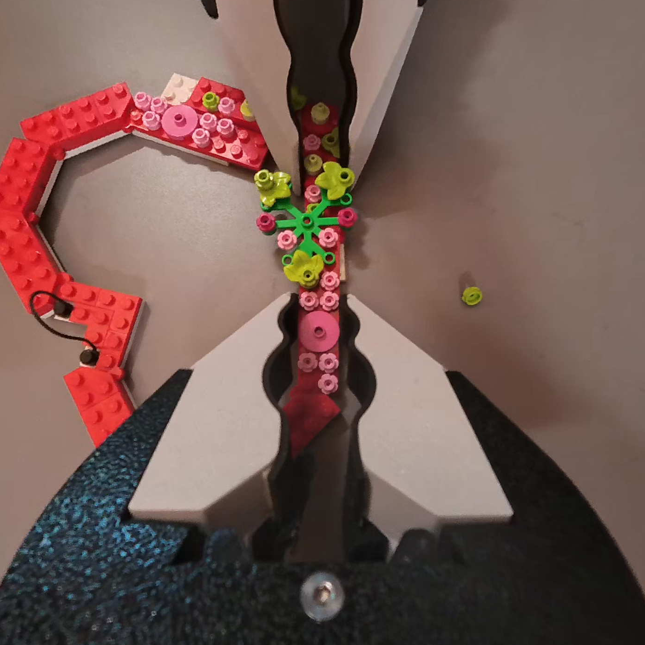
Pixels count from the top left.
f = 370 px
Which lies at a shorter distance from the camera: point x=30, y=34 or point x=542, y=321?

point x=542, y=321

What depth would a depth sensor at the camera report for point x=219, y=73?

18.4 cm

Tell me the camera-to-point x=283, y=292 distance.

16.0 cm

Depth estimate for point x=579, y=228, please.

16.6 cm

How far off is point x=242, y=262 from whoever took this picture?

16.3 cm

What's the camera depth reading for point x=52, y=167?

16.6 cm

